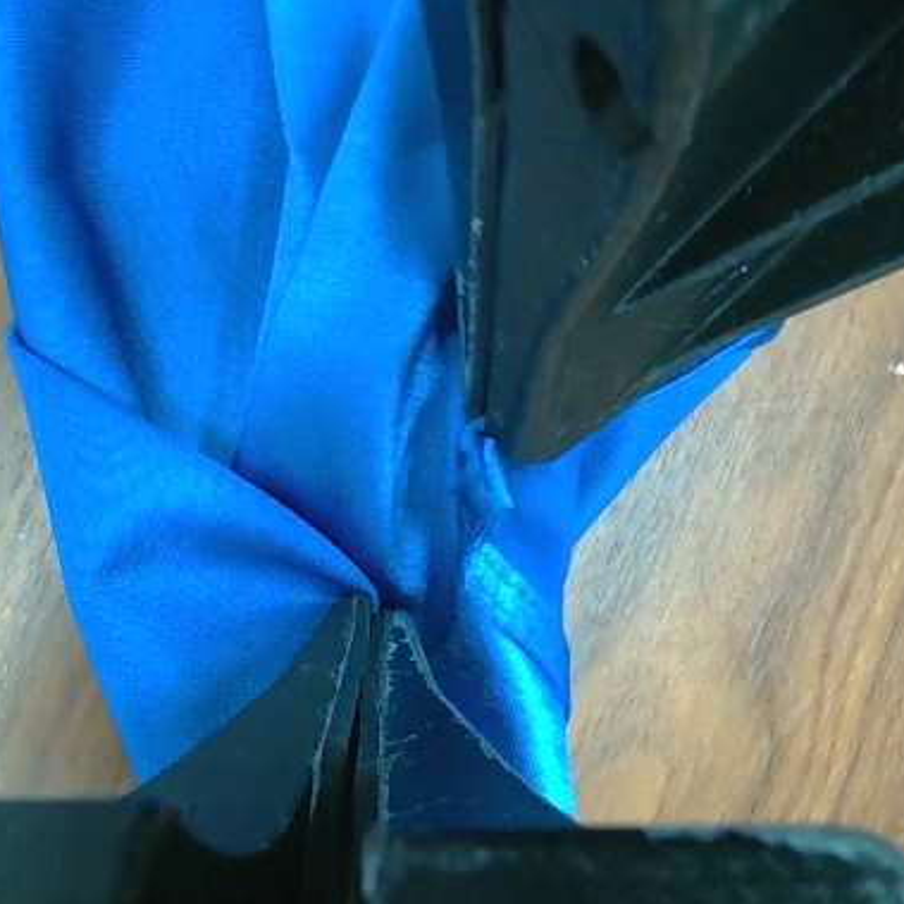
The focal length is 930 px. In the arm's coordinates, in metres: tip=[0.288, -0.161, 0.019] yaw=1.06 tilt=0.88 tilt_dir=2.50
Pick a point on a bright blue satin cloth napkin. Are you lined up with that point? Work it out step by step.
Bright blue satin cloth napkin: at (208, 122)
Spot straight below the gripper: (365, 623)
Error right in the picture ≈ -0.026 m
Error up in the picture ≈ 0.082 m
Picture right, in the arm's axes = (cos(yaw), sin(yaw)) = (cos(1.06), sin(1.06)) = (0.489, 0.872)
Picture up, in the arm's axes = (-sin(yaw), cos(yaw)) = (-0.872, 0.489)
Move = error right * picture right + error up * picture up = -0.026 * (0.489, 0.872) + 0.082 * (-0.872, 0.489) = (-0.084, 0.017) m
Goal = tip + move = (0.288, -0.161) + (-0.084, 0.017) = (0.204, -0.144) m
Distance to move = sqrt((-0.084)^2 + 0.017^2) = 0.086 m
Lined up (within 0.02 m)? 0.086 >= 0.02, so no
